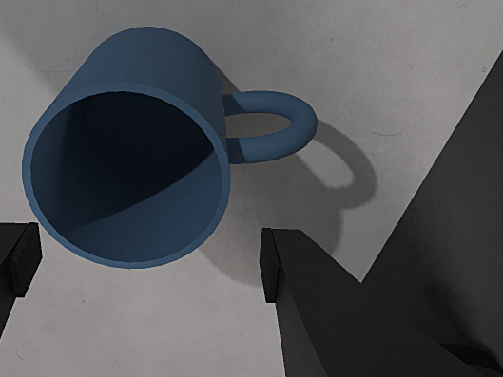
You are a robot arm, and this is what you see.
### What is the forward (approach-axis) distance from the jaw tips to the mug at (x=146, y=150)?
about 5.6 inches

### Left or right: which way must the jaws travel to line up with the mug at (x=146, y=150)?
left

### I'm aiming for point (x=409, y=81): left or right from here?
right

